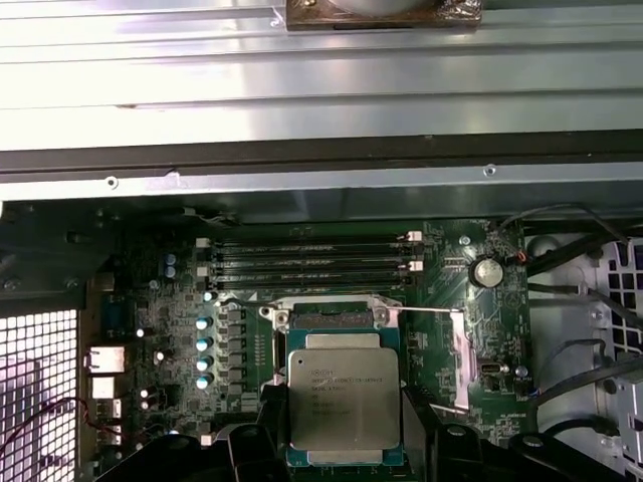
In this picture, how far from the camera is the point at (143, 103) (mm)? Reply in plain English.
Answer:
The depth is 321 mm.
In this picture, how far from the camera is the point at (328, 357) (mm)? Reply in plain English.
Answer:
The depth is 155 mm.
In this picture, how far from the camera is the point at (538, 129) (mm)? Reply in plain English.
Answer:
The depth is 312 mm.
In this picture, how far from the camera is the point at (412, 349) (mm)? Reply in plain English.
Answer:
The depth is 284 mm.
